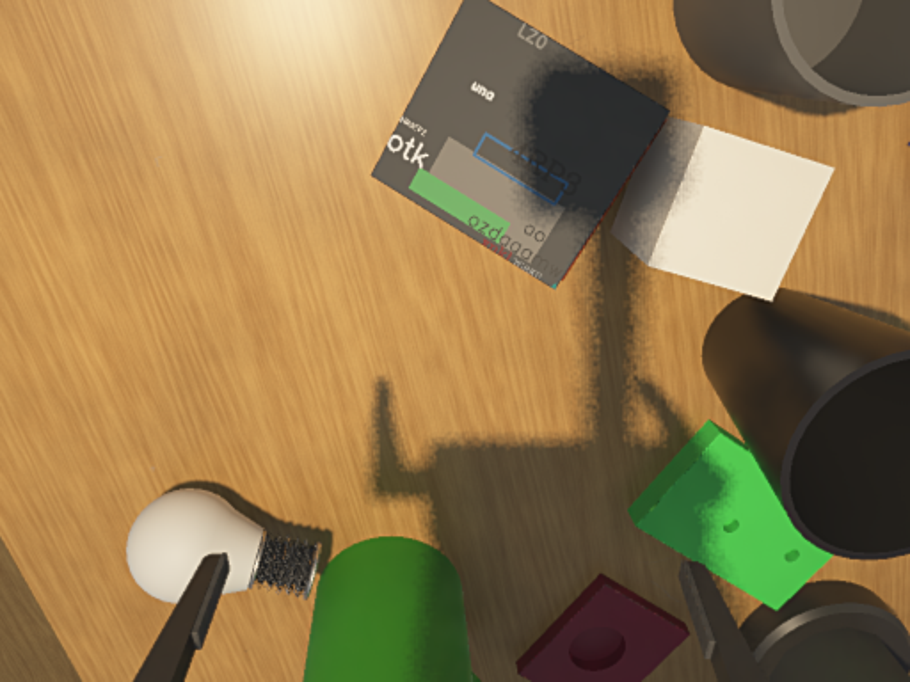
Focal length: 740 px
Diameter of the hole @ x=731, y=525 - 8 millimeters
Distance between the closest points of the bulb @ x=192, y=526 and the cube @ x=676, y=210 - 181 millimeters
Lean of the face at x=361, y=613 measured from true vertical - 0 deg
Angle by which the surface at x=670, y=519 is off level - 0 deg
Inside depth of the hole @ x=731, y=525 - 6 millimeters
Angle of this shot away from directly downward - 22 deg
